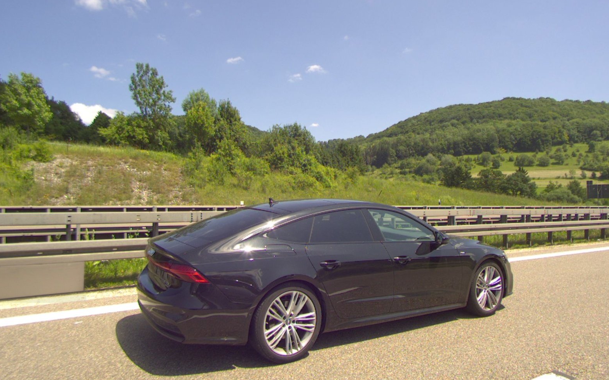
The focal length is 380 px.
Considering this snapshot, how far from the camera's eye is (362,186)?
42020mm

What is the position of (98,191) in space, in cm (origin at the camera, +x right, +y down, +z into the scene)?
(-1460, 14, 2638)

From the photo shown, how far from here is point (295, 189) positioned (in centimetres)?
3649

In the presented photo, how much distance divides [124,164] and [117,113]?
74.9ft

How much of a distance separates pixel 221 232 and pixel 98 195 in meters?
26.2

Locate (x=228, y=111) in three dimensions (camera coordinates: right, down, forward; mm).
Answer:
(-10888, -10701, 53808)

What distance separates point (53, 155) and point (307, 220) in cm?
3261

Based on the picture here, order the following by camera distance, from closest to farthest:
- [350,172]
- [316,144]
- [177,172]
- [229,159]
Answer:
[177,172] → [229,159] → [350,172] → [316,144]

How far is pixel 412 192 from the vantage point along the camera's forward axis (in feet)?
144

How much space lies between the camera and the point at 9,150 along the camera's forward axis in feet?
82.9

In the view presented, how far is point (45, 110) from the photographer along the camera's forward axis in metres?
32.3

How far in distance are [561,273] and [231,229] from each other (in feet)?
23.1

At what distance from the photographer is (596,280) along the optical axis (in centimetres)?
705

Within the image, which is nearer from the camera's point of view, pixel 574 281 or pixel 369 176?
pixel 574 281

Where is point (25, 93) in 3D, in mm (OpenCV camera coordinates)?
(-23207, -7723, 30582)

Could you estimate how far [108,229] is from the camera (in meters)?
7.17

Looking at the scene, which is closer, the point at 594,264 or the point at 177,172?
the point at 594,264

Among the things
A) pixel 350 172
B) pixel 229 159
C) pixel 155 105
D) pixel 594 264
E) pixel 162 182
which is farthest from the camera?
pixel 155 105

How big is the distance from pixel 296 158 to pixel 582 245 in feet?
99.3

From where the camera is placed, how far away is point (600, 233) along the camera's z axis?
16.1 meters

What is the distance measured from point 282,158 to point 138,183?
15372 millimetres

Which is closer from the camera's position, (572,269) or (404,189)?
(572,269)

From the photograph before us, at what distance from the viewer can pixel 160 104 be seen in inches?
2019
